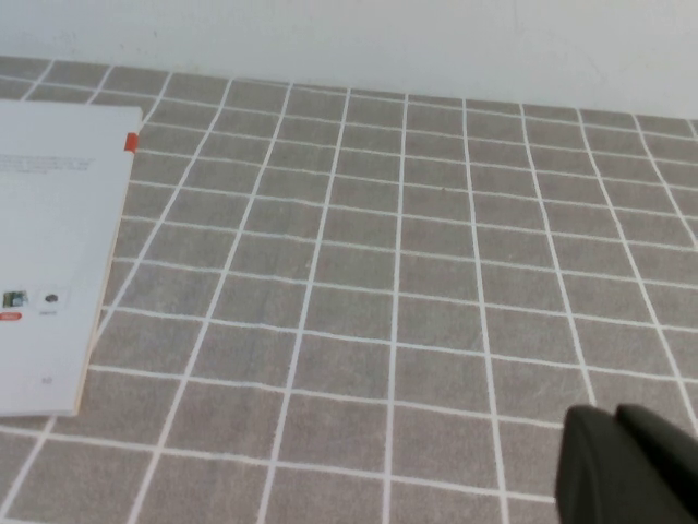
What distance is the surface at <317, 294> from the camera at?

14.6 in

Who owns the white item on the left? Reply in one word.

Unknown

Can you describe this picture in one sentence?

A white, flat item with small printing lies at the left of a grey surface marked with a grid of white lines, with a pale wall behind and a dark gripper part at the lower right.

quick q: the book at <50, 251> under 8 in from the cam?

nope

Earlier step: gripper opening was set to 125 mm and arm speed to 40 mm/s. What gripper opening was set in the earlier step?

The gripper opening was set to 125 mm.

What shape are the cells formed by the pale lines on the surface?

Squares or rectangles

